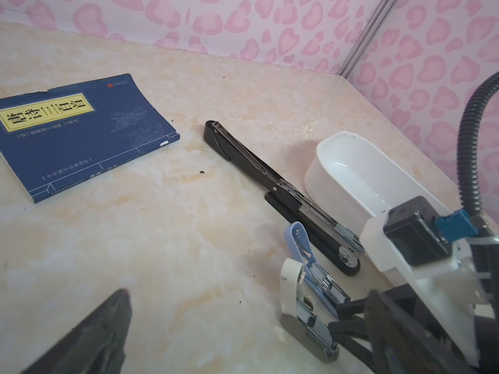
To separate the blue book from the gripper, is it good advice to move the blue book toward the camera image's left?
yes

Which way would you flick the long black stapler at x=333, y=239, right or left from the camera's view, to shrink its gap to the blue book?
left

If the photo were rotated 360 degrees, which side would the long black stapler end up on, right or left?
right

